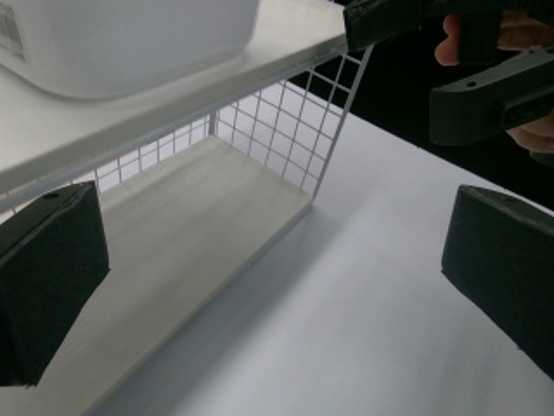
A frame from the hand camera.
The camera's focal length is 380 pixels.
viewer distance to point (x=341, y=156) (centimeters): 51
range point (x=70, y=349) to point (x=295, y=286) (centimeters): 19
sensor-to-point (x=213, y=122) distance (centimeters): 46
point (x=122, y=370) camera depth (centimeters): 25
